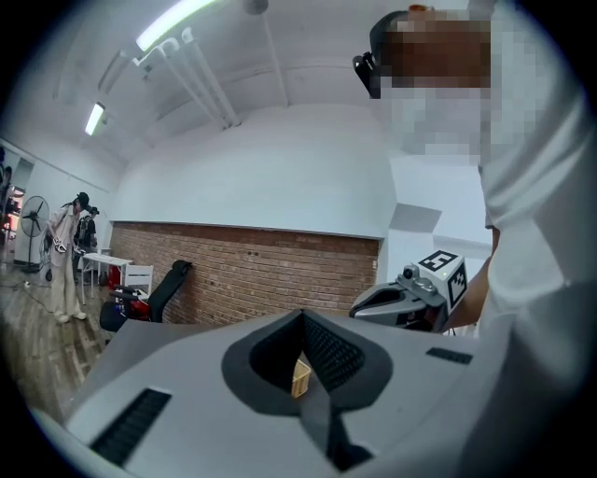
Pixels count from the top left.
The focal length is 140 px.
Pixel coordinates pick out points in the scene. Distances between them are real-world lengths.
As the crow flies, point (274,108) to point (354,210) is 1.71m.
The camera sees point (354,210) at a depth of 1.08m.
The segment joining point (377,145) and point (306,237) has a length of 1.19m.
Going straight from point (414,245) to point (282,263) covers 1.10m.
The picture puts point (377,145) at a depth of 1.16m.
Comparing point (274,108) with point (414,245), the object at greater depth is point (274,108).
Measured from the camera, point (306,237) is 1.23m away.
